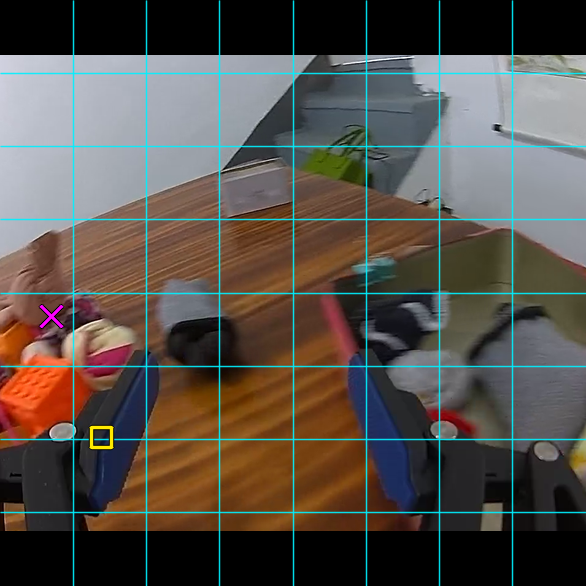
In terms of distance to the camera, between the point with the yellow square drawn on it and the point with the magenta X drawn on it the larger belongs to the point with the magenta X drawn on it.
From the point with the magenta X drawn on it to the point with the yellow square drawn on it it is 31cm.
